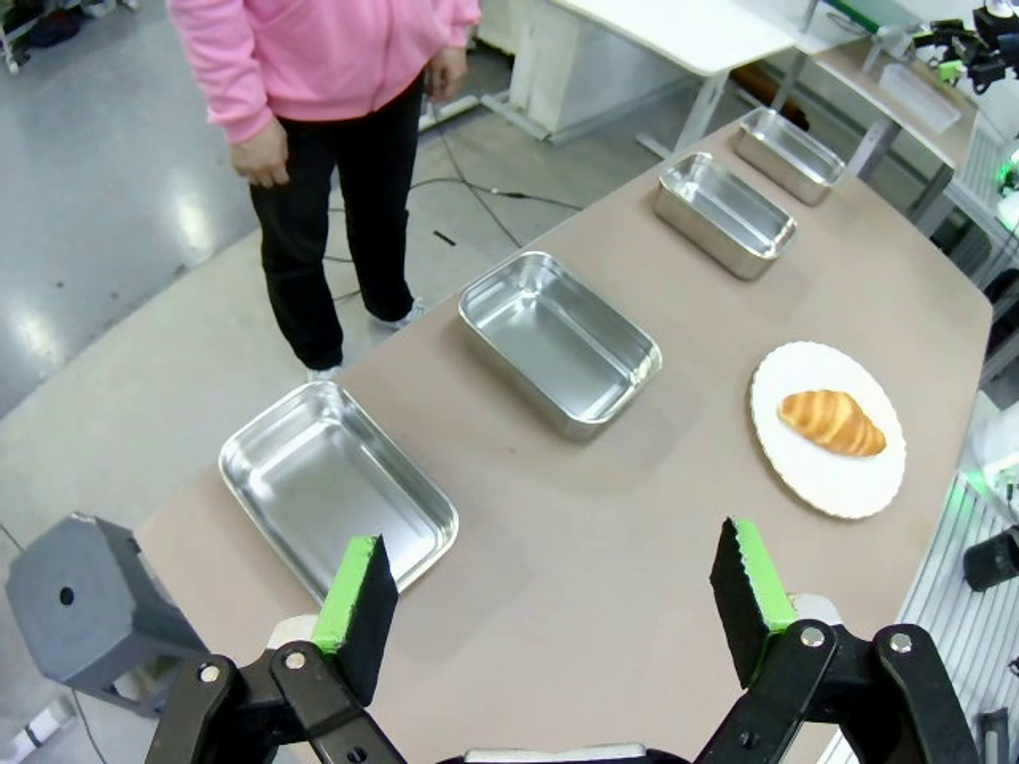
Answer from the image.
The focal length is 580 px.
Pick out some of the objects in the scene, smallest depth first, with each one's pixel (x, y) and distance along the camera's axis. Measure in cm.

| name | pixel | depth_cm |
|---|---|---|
| metal tray | [314, 471] | 48.8 |
| white plate | [836, 486] | 55.0 |
| croissant | [833, 420] | 55.6 |
| metal tray | [575, 357] | 59.4 |
| metal tray | [747, 233] | 74.3 |
| gray plastic stool | [85, 604] | 75.1 |
| metal tray | [784, 152] | 87.5 |
| white table | [712, 38] | 112.0 |
| clear plastic container | [921, 97] | 121.4 |

